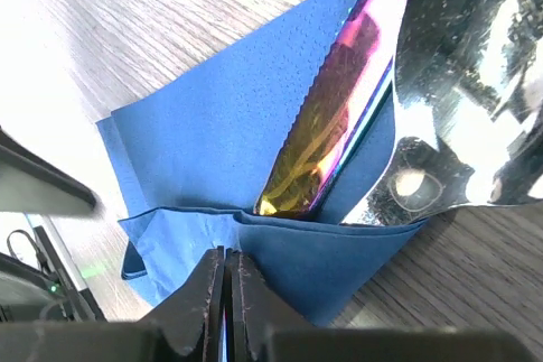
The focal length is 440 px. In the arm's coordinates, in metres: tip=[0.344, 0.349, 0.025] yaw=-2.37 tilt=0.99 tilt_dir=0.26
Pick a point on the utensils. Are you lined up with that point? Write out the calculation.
Utensils: pixel (324, 137)
Spot straight below the gripper: (232, 260)
Offset right in the image: about 0.030 m
Offset up in the image: about 0.050 m
Image right, in the arm's axes = (cos(yaw), sin(yaw)) = (cos(-2.37), sin(-2.37)) = (-0.717, -0.697)
Image up, in the arm's axes = (-sin(yaw), cos(yaw)) = (0.697, -0.717)
Move = offset right * image right + offset up * image up = 0.030 * (-0.717, -0.697) + 0.050 * (0.697, -0.717) = (0.013, -0.057) m
Target = tip + move = (0.344, 0.349) + (0.013, -0.057) = (0.357, 0.292) m
Length of the move = sqrt(0.013^2 + (-0.057)^2) = 0.058 m
Lined up (within 0.02 m)? 0.058 >= 0.02, so no
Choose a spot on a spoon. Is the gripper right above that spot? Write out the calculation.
Spoon: pixel (488, 75)
Spot straight below the gripper: (232, 260)
Offset right in the image: about 0.068 m
Offset up in the image: about 0.070 m
Image right, in the arm's axes = (cos(yaw), sin(yaw)) = (cos(-2.37), sin(-2.37)) = (-0.717, -0.697)
Image up, in the arm's axes = (-sin(yaw), cos(yaw)) = (0.697, -0.717)
Move = offset right * image right + offset up * image up = 0.068 * (-0.717, -0.697) + 0.070 * (0.697, -0.717) = (0.000, -0.098) m
Target = tip + move = (0.344, 0.349) + (0.000, -0.098) = (0.344, 0.251) m
Length of the move = sqrt(0.000^2 + (-0.098)^2) = 0.098 m
Lined up (within 0.02 m)? 0.098 >= 0.02, so no
